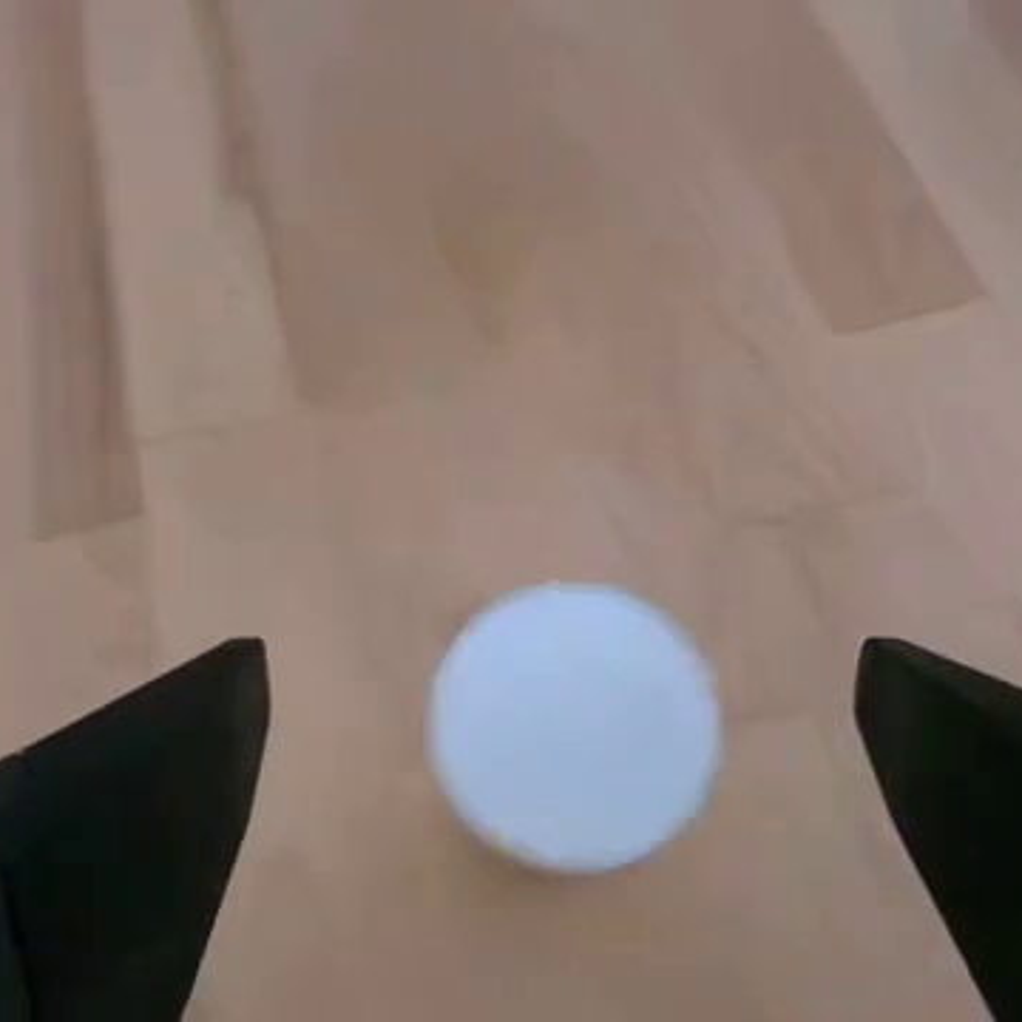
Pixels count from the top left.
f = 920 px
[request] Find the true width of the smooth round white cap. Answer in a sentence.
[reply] The smooth round white cap has a width of 4 centimeters.
